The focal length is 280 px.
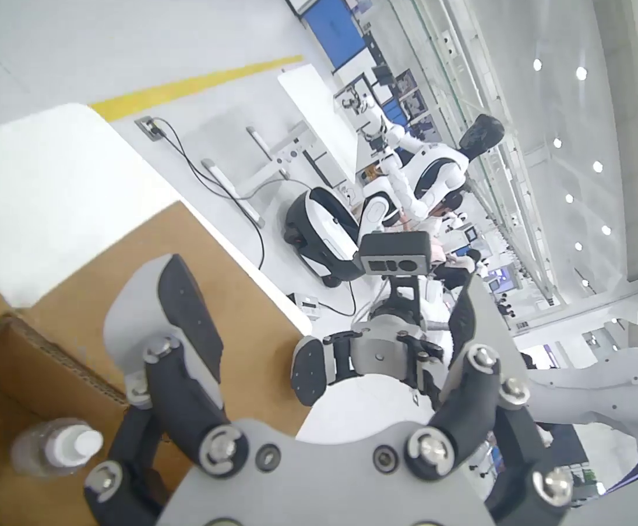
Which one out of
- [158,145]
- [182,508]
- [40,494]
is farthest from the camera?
[158,145]

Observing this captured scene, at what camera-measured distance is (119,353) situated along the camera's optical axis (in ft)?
0.263

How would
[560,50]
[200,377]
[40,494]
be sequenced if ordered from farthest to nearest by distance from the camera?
1. [560,50]
2. [40,494]
3. [200,377]

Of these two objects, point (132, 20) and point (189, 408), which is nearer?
point (189, 408)

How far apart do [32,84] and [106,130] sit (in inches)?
43.11

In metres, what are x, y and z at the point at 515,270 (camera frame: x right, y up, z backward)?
(4.421, -0.184, -6.077)

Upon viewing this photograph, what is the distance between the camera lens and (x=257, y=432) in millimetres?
61

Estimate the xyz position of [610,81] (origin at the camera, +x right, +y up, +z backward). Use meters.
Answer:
(4.660, 2.919, -3.839)

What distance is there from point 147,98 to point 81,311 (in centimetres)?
178.3

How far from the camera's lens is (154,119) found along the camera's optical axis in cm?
144.9

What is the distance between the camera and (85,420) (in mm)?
211

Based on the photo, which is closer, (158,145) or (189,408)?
(189,408)

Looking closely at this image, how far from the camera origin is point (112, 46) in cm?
140.0

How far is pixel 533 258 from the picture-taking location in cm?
615.5

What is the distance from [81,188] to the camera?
36.5cm

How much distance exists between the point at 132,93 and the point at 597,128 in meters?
6.712

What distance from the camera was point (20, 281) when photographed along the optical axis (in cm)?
27.8

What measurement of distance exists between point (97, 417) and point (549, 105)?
764.1 cm

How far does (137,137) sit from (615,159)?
264.12 inches

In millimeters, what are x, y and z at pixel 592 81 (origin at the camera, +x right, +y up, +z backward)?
(4553, 3034, -4075)

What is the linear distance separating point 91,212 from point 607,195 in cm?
711.4

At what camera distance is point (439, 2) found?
4822mm

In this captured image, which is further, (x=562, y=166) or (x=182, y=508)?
(x=562, y=166)
